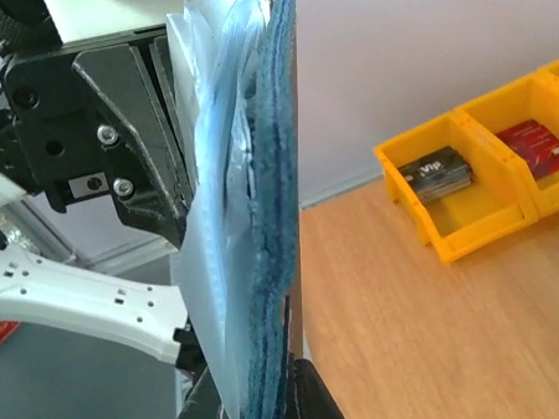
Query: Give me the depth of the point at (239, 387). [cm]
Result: 7.3 centimeters
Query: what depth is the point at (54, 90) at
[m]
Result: 0.165 meters
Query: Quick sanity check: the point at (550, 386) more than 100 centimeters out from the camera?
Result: no
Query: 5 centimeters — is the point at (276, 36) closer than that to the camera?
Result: no
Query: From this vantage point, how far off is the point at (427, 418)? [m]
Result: 0.483 meters
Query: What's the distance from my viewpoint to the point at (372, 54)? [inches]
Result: 26.4 inches
